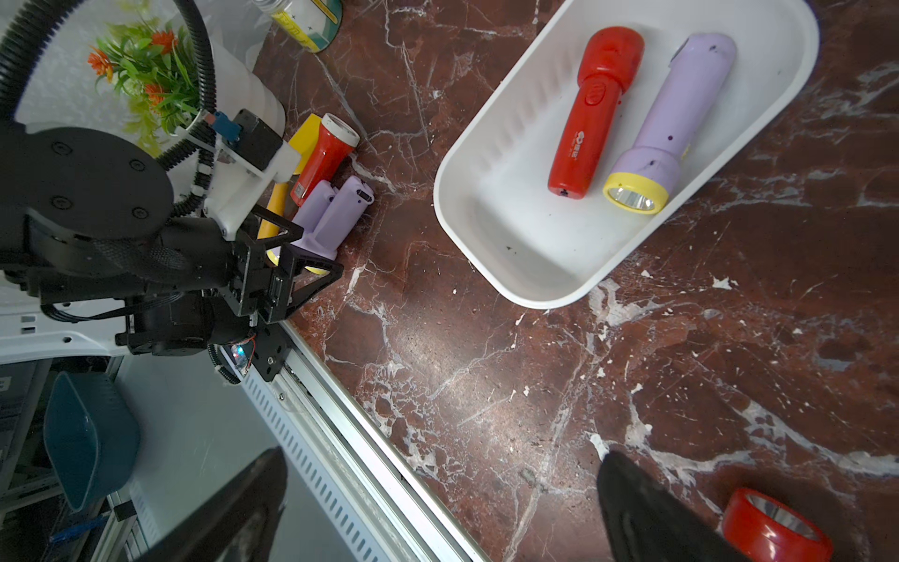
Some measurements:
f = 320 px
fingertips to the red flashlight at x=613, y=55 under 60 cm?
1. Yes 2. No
1. Yes
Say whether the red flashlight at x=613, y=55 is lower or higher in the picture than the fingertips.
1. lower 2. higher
2. higher
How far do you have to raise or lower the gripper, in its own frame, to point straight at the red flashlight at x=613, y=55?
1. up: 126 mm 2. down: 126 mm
1. up: 126 mm
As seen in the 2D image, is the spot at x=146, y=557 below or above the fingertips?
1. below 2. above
1. below
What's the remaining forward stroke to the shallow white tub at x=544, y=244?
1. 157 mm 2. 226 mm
2. 226 mm
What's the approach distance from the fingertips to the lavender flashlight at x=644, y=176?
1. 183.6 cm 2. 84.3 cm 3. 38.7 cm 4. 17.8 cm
4. 17.8 cm
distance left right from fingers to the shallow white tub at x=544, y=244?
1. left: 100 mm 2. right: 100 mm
2. right: 100 mm
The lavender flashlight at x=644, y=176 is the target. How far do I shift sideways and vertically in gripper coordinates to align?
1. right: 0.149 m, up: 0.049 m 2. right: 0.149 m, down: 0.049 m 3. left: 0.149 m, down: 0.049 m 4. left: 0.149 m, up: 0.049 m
1. right: 0.149 m, up: 0.049 m
